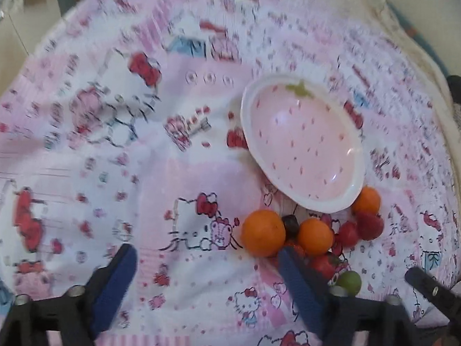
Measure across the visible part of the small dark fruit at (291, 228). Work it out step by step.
Real size ≈ 2.7 cm
Opposite edges: (288, 214), (294, 240)
Size in the image = √((294 - 288)² + (240 - 214)²) = 27 px
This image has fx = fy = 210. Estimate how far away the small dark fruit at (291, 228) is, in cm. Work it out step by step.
Distance from the camera = focal length · real size / size in the image = 210 · 2.7 / 27 = 21.0 cm
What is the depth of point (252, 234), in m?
0.18
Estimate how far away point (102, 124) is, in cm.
20.0
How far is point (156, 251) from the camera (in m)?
0.18
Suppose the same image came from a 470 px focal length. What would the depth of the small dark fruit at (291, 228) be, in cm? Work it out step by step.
Distance from the camera = focal length · real size / size in the image = 470 · 2.7 / 27 = 47.0 cm
